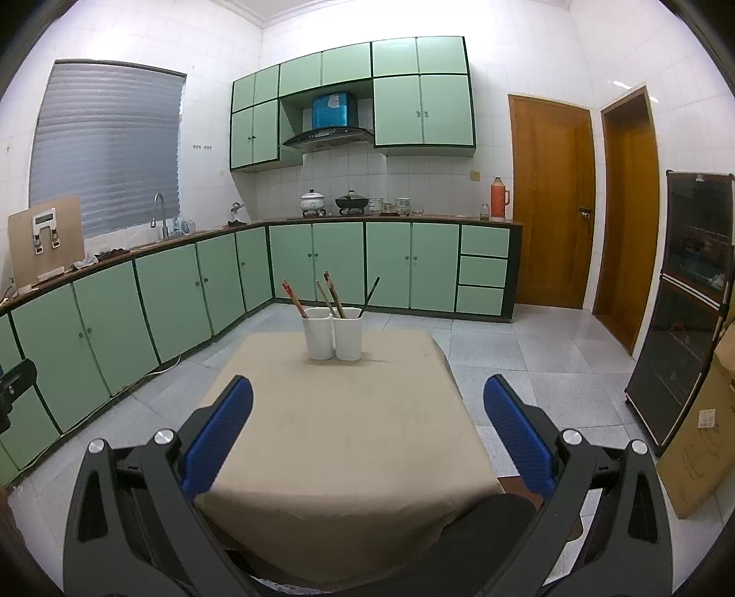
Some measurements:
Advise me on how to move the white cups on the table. Grip them gently around their sides and keep them upright so the sticks inside don't tip out.
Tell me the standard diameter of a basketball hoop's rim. A standard basketball rim has an inside diameter of 18 inches, or about 46 cm.
Say the depth of the white two-cup utensil holder at <332, 337>. (Unit: cm) Leave out the unit. 71
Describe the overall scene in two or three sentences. This is a wide-angle view of a tiled kitchen with green cabinets, a long counter along two walls and two brown doors. A cloth-covered table stands in the foreground, holding white cups with slender sticks or brushes in them. Two dark gripper fingers with blue pads reach in from the bottom of the view.
how far away is the beige cloth at <340, 422> from the camera in this shot
(Unit: cm) Leave out the unit. 51
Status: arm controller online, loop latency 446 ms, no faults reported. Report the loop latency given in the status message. The loop latency is 446 ms.
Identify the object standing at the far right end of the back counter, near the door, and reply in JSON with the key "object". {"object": "red thermos flask"}
